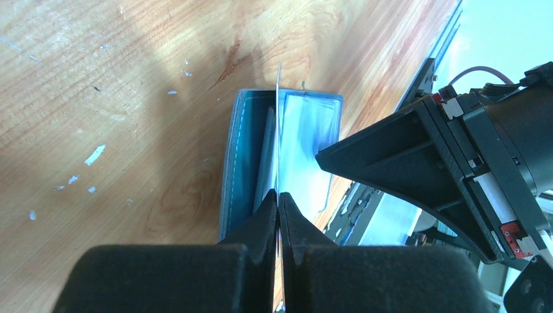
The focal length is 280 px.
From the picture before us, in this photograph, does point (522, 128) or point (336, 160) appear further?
point (336, 160)

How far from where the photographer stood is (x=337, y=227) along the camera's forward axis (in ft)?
1.05

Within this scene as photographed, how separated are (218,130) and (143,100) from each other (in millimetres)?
42

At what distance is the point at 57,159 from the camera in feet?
0.30

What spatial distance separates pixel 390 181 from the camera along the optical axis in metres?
0.18

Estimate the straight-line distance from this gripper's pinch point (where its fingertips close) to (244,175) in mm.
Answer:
22

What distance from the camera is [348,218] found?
1.114 ft

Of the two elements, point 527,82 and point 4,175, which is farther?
point 527,82

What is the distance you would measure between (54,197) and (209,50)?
0.273ft

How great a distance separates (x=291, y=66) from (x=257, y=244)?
129mm

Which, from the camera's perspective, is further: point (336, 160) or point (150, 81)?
point (336, 160)

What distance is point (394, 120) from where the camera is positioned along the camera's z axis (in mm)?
168

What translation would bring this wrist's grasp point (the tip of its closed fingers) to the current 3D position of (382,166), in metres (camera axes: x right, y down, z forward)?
(0.066, -0.014, 0.032)

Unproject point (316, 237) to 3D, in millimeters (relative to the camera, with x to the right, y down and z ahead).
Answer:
(11, 24, 86)

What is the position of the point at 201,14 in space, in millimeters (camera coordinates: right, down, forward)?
(-34, -62, 119)

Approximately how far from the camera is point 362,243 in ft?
1.35

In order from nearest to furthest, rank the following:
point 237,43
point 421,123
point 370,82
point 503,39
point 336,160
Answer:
point 237,43 → point 421,123 → point 336,160 → point 370,82 → point 503,39

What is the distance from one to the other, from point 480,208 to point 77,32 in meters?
0.20

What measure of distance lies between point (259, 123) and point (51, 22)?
0.09m

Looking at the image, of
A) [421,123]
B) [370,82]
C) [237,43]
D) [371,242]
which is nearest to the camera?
[237,43]

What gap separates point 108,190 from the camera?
108 millimetres

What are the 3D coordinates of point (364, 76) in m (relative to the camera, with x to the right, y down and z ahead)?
(0.079, -0.079, 0.268)

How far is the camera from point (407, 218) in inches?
26.72

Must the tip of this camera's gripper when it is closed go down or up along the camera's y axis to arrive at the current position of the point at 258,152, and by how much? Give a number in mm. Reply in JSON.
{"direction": "up", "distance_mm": 23}

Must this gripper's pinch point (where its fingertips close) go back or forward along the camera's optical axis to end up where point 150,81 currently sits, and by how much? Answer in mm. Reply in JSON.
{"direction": "back", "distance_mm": 39}

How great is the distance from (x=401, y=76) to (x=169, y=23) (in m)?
0.32

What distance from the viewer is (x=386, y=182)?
0.18m
